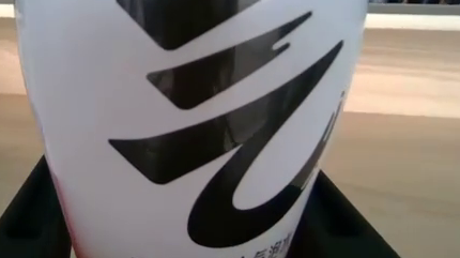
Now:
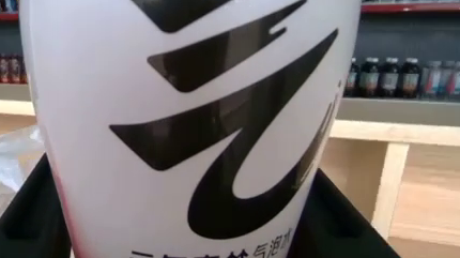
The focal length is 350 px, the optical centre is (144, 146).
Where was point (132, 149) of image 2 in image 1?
moved
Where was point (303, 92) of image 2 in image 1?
moved
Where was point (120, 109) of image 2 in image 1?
moved
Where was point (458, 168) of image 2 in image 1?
hidden
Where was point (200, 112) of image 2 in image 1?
moved
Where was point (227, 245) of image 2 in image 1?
moved
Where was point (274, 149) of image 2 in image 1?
moved
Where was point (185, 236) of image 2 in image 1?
moved
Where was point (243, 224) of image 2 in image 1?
on the gripper
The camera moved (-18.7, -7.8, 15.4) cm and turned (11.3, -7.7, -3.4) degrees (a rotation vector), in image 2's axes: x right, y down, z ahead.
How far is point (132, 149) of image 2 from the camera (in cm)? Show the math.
Match in image 1: it moved, so can't triangulate
Estimated depth ≈ 6.4 cm
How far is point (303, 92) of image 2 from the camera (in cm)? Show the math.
Match in image 1: it moved, so can't triangulate
Estimated depth ≈ 6.2 cm
